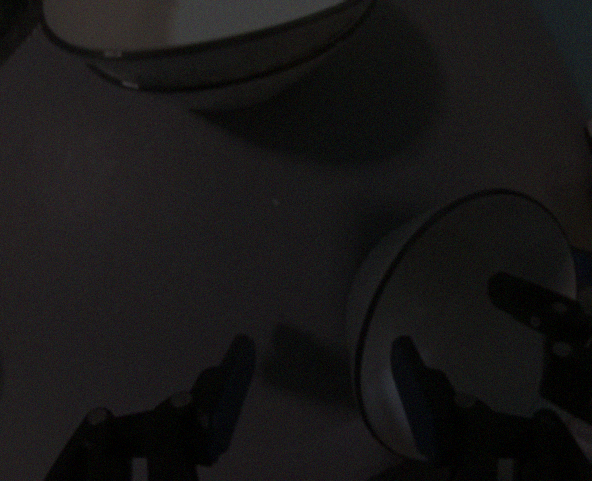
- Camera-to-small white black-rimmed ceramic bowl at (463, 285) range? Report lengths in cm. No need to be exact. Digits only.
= 13
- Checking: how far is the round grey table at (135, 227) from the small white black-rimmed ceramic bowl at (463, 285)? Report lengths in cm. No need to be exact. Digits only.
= 16
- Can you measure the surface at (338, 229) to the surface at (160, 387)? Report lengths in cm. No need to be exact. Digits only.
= 12
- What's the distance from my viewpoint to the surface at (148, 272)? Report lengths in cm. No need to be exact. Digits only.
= 12
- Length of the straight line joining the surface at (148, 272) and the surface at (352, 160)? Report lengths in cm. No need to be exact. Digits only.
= 10
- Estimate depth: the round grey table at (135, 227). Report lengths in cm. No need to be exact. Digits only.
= 12
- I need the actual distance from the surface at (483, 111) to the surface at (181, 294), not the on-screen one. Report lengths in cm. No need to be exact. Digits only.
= 18
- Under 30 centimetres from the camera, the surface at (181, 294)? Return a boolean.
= true
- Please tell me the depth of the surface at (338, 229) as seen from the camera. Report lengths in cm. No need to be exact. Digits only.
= 13
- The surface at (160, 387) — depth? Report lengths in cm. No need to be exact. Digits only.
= 13
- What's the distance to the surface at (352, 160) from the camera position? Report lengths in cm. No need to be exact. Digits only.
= 13
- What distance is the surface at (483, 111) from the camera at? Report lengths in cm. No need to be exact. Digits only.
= 13
